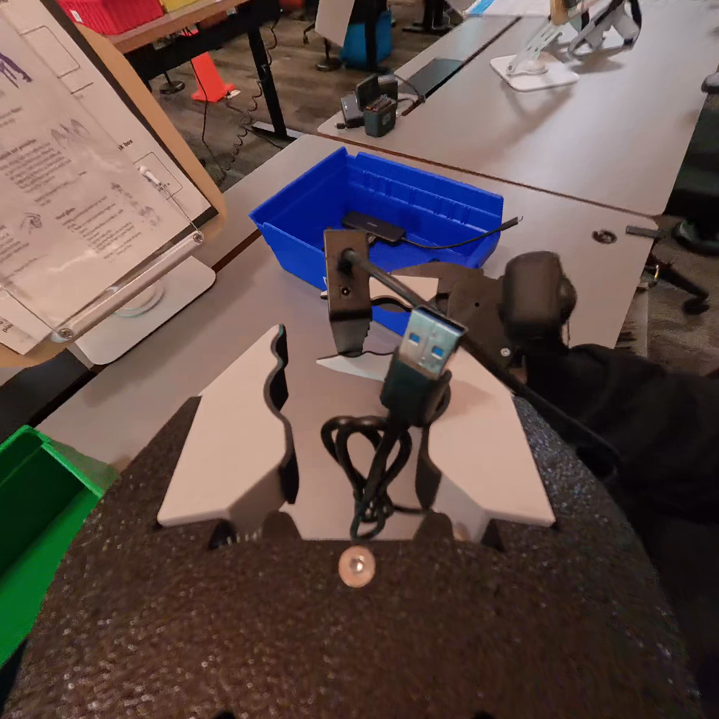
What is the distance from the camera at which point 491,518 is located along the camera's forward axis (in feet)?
0.202

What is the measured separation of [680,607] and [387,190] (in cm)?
57.4

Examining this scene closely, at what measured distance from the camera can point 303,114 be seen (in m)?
2.435

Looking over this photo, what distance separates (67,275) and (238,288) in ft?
0.680

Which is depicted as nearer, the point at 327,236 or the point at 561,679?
the point at 561,679

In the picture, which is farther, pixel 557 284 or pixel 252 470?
pixel 557 284

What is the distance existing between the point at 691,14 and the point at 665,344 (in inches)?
40.97

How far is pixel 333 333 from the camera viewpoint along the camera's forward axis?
176 mm

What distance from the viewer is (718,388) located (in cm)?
26.3

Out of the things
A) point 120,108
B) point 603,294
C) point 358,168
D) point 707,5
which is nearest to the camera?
point 120,108

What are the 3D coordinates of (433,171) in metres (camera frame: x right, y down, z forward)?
(0.153, -0.391, 0.626)

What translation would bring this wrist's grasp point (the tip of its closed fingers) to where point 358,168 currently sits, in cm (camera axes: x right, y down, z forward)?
(-0.2, -30.5, 35.3)

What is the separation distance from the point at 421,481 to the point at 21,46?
0.531 metres

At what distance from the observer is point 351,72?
280.4 centimetres

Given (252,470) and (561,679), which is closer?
(561,679)

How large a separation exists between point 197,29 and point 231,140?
0.952m

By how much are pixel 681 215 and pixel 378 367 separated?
3.883 feet

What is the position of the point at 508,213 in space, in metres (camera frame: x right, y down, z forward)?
(0.264, -0.258, 0.535)

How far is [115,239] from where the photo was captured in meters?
0.363

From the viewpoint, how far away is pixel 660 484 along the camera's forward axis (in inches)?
11.11

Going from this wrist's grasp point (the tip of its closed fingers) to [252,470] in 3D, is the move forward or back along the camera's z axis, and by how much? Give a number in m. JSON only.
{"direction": "back", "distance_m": 0.083}

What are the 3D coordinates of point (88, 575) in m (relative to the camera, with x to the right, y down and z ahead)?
(-0.047, 0.037, 0.052)

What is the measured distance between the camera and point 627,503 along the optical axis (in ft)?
1.075

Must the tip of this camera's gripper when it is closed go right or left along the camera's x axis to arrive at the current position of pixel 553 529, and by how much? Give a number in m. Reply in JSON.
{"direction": "right", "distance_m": 0.038}

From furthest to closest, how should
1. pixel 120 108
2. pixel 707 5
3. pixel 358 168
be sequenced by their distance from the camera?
pixel 707 5
pixel 358 168
pixel 120 108

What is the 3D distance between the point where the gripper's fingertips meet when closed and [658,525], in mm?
364

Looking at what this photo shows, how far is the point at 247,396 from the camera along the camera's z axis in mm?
91
